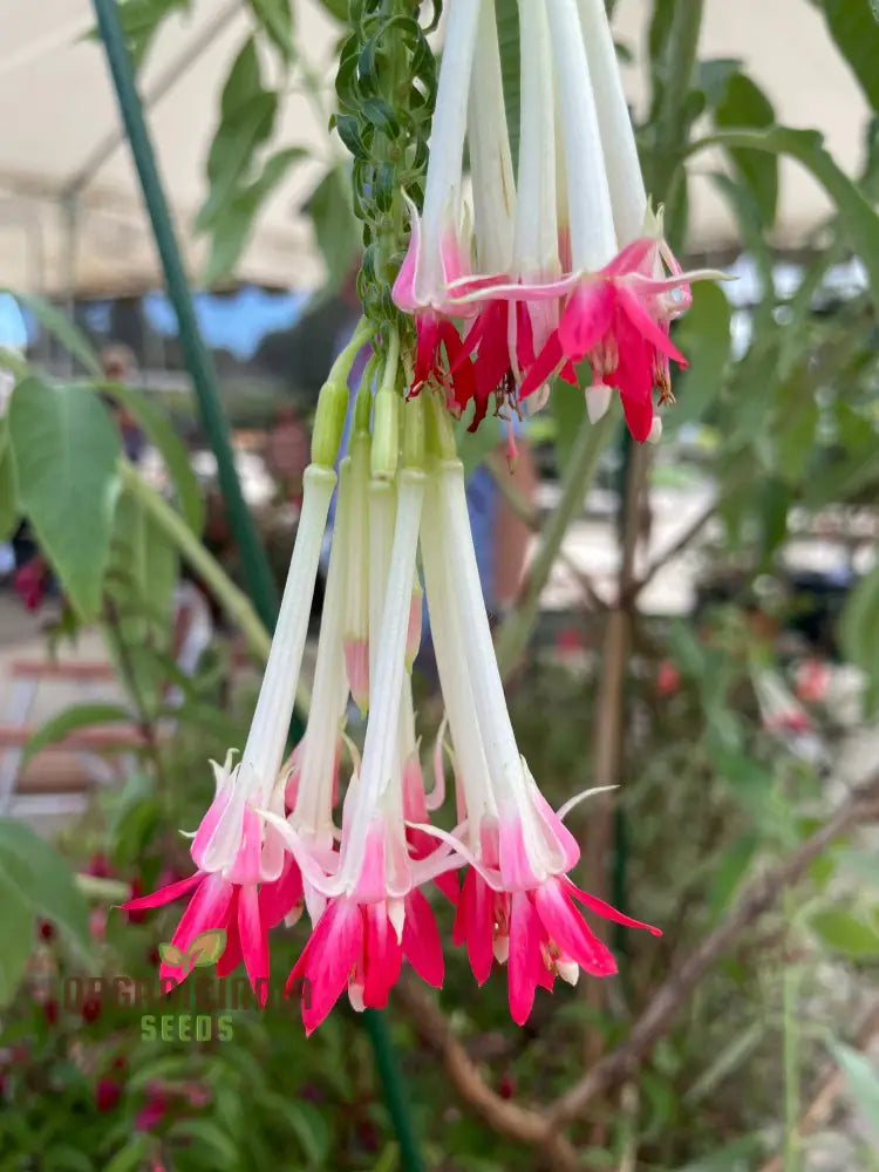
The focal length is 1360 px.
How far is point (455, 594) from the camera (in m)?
0.184
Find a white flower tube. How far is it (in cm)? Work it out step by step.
Location: (287, 640)
Opposite edges: (254, 804), (322, 469)
Apparent size = √((322 - 254)² + (804 - 469)²) = 342 px
Real size ≈ 4.6 cm
Depth = focal length · real size / apparent size = 1360 · 4.6 / 342 = 18.3 cm
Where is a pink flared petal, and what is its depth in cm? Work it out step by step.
Location: (327, 960)
Opposite edges: (306, 1033), (349, 899)
Apparent size = √((349 - 306)² + (1033 - 899)²) = 141 px
Real size ≈ 1.7 cm
Depth = focal length · real size / apparent size = 1360 · 1.7 / 141 = 16.4 cm
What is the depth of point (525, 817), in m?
0.176
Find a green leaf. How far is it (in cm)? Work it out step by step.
Location: (68, 481)
Opposite edges: (47, 385), (92, 617)
Apparent size = √((92 - 47)² + (617 - 385)²) = 236 px
Real size ≈ 4.1 cm
Depth = focal length · real size / apparent size = 1360 · 4.1 / 236 = 23.6 cm
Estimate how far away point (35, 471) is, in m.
0.237
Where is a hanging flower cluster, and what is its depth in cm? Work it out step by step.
Location: (387, 786)
Opposite edges: (387, 997), (392, 346)
Apparent size = √((392 - 387)² + (997 - 346)²) = 651 px
Real size ≈ 8.6 cm
Depth = focal length · real size / apparent size = 1360 · 8.6 / 651 = 18.0 cm
